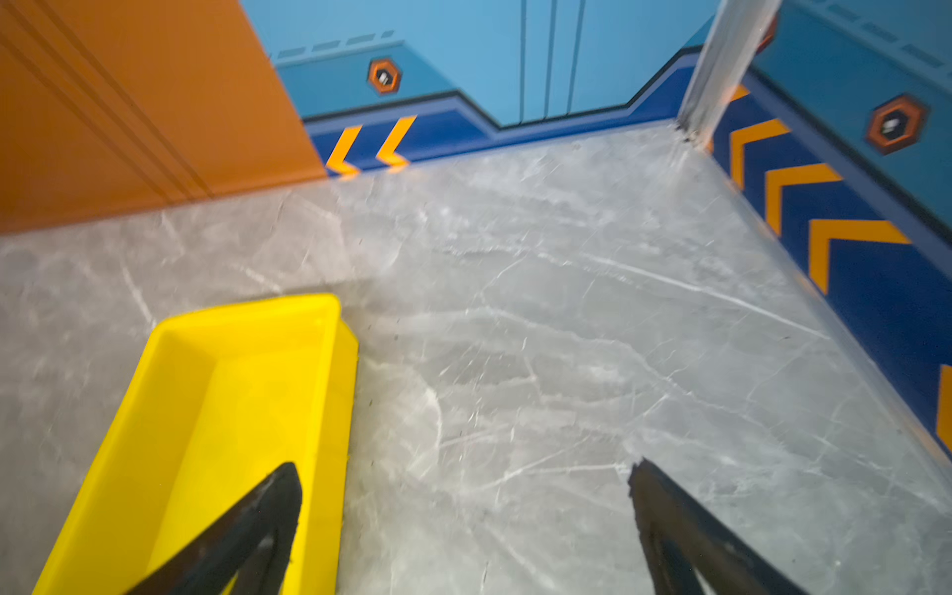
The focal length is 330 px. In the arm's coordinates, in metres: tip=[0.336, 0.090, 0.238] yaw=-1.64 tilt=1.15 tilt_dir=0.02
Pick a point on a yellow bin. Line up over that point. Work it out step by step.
Yellow bin: pixel (239, 399)
Where the gripper would land: (523, 545)
Error right in the image ≈ -0.294 m
Error up in the image ≈ 0.121 m
Image right, in the arm's axes = (cos(yaw), sin(yaw)) = (cos(-1.64), sin(-1.64)) = (-0.069, -0.998)
Image up, in the arm's axes = (-sin(yaw), cos(yaw)) = (0.998, -0.069)
Move = error right × image right + error up × image up = -0.294 × (-0.069, -0.998) + 0.121 × (0.998, -0.069) = (0.141, 0.285) m
Target = tip + move = (0.336, 0.090) + (0.141, 0.285) = (0.477, 0.375) m
Length of the move = √(0.141² + 0.285²) = 0.318 m
Lined up to begin with (within 0.02 m)? 0.318 ≥ 0.02, so no
